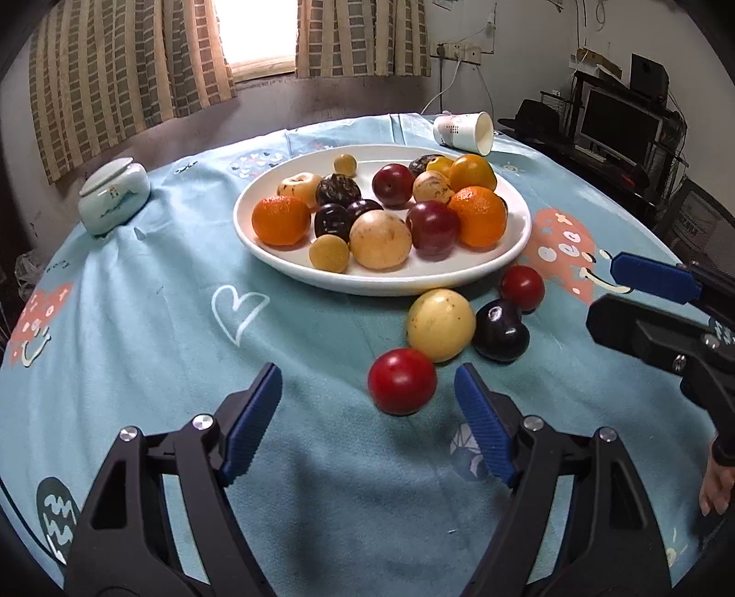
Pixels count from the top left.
Prompt: Work out how far the point at column 337, row 180 is from the camera's viewpoint. I need it in centimetres. Roughly is fine.
Response: 23

Prompt: how far away is the point at column 336, row 457 from the point at column 417, row 359
I need it in centimetres. Roughly is fine.
Response: 6

Prompt: What distance is the point at column 336, row 457 from the camera at? I need it in centimetres. Roughly is fine.
Response: 11

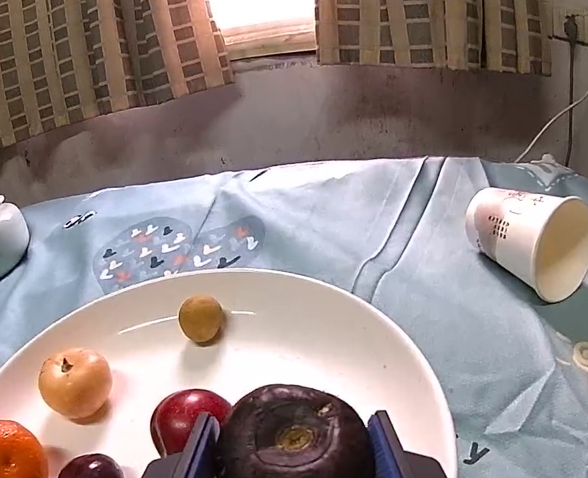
Prompt: Work out how far the point at column 213, row 192 is from the camera's viewpoint. I need it in centimetres. Roughly is fine.
Response: 45

Prompt: how far away is the point at column 352, row 319 from the point at column 553, row 238
I need it in centimetres. Roughly is fine.
Response: 14

Prompt: What distance is the point at column 408, row 117 from the camera at? I need it in centimetres. Roughly is fine.
Response: 89

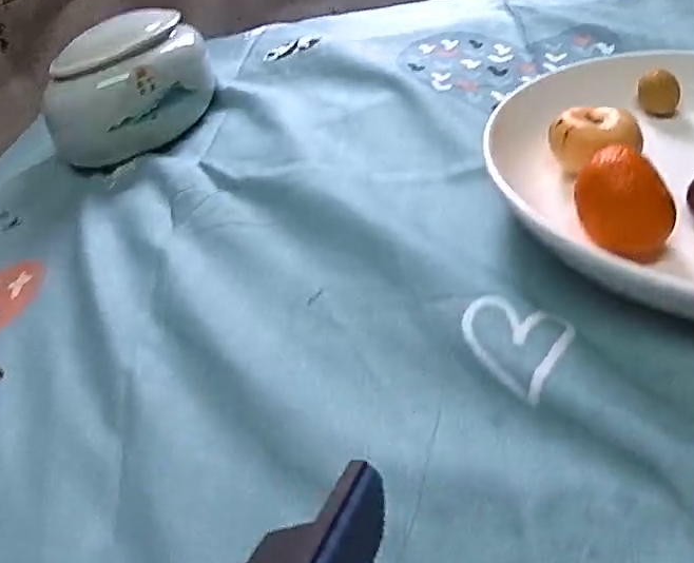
Prompt: Work out how far the point at column 94, row 484 is from the camera's viewpoint. I need it in centimetres. Roughly is fine.
Response: 23

Prompt: how far away is the point at column 94, row 484 from the point at column 426, row 307
I need it in centimetres. Roughly is fine.
Response: 15

Prompt: What distance is the point at column 670, row 380 from the camera at? I need it in centimetres. Roughly is fine.
Response: 20

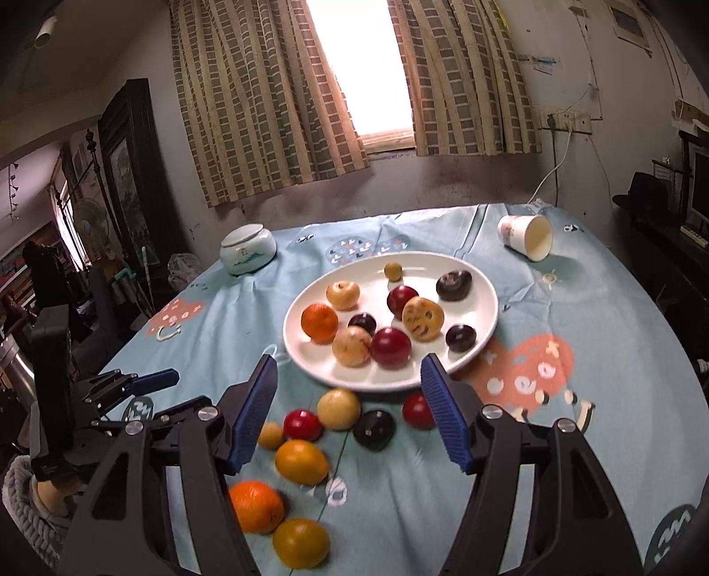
Prompt: Work out how far the point at column 225, row 425 is from the camera's viewpoint. I need it in centimetres. Roughly is fine.
Response: 7

Prompt: how far away is the point at column 497, row 370 from the point at column 442, row 68
I need it in centimetres. Roughly is fine.
Response: 90

Prompt: What distance is the point at column 539, row 139 from the camera at? I need it in centimetres. Roughly is fine.
Response: 68

